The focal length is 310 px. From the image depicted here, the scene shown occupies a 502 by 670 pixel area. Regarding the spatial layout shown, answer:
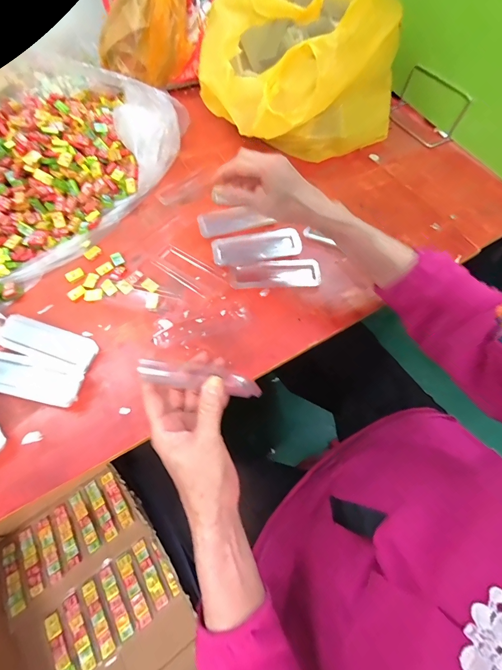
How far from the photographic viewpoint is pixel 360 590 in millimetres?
322

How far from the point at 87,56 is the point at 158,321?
0.693m

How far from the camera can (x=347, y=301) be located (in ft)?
1.583

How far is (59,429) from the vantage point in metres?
0.399

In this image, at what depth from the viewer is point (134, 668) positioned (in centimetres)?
65.4

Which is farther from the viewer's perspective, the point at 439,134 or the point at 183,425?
the point at 439,134

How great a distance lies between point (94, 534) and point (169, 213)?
0.691 m

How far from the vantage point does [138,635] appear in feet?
2.188

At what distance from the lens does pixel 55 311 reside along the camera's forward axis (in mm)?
452

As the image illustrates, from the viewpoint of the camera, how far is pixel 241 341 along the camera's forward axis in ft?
1.481

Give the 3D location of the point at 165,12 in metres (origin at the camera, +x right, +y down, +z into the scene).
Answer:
(-0.173, -0.655, 0.532)

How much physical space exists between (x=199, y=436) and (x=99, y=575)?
2.030 feet

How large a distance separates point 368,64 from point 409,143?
202 millimetres

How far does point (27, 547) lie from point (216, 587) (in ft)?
2.149

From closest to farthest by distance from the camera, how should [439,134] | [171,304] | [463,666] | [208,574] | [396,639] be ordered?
[463,666], [396,639], [208,574], [171,304], [439,134]

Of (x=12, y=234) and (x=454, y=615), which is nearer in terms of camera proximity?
(x=454, y=615)

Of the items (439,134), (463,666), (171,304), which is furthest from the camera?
(439,134)

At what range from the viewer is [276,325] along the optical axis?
46.4cm

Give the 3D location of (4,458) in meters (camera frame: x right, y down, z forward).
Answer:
(-0.305, 0.144, 0.386)

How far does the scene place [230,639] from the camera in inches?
11.68

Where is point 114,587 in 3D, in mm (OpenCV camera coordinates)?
(-282, 492, 689)

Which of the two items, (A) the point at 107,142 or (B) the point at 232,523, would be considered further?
(A) the point at 107,142

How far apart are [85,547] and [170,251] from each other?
65.4 cm
